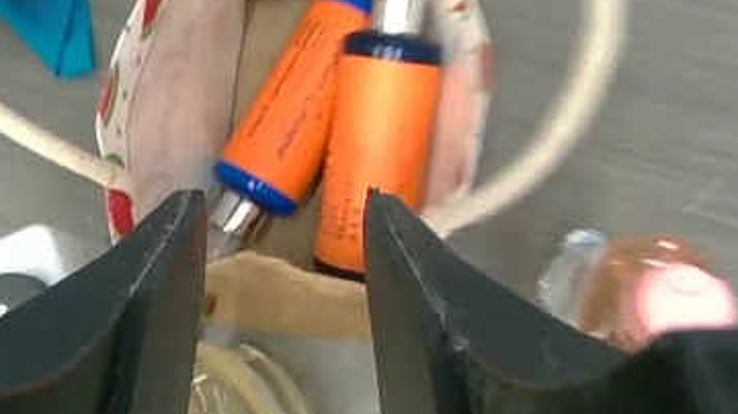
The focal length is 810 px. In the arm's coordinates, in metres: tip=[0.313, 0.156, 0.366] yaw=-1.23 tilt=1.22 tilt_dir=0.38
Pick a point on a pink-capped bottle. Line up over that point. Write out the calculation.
Pink-capped bottle: at (630, 290)
Spot straight below the gripper: (346, 317)
Error right in the image ≈ 0.107 m
Error up in the image ≈ 0.003 m
Image right, in the arm's axes = (cos(yaw), sin(yaw)) = (cos(-1.23), sin(-1.23)) = (0.334, -0.942)
Image up, in the arm's axes = (-sin(yaw), cos(yaw)) = (0.942, 0.334)
Move = error right × image right + error up × image up = 0.107 × (0.334, -0.942) + 0.003 × (0.942, 0.334) = (0.039, -0.100) m
Goal = tip + move = (0.313, 0.156) + (0.039, -0.100) = (0.352, 0.056) m
Length of the move = √(0.039² + (-0.100)²) = 0.107 m
Lined up before moving (within 0.02 m)? 0.107 ≥ 0.02, so no
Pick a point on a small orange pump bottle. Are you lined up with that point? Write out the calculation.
Small orange pump bottle: at (267, 171)
Spot straight below the gripper: (346, 317)
Error right in the image ≈ -0.046 m
Error up in the image ≈ 0.085 m
Image right, in the arm's axes = (cos(yaw), sin(yaw)) = (cos(-1.23), sin(-1.23)) = (0.334, -0.942)
Image up, in the arm's axes = (-sin(yaw), cos(yaw)) = (0.942, 0.334)
Move = error right × image right + error up × image up = -0.046 × (0.334, -0.942) + 0.085 × (0.942, 0.334) = (0.065, 0.072) m
Goal = tip + move = (0.313, 0.156) + (0.065, 0.072) = (0.378, 0.228) m
Length of the move = √(0.065² + 0.072²) = 0.097 m
Lined up (within 0.02 m)? 0.097 ≥ 0.02, so no
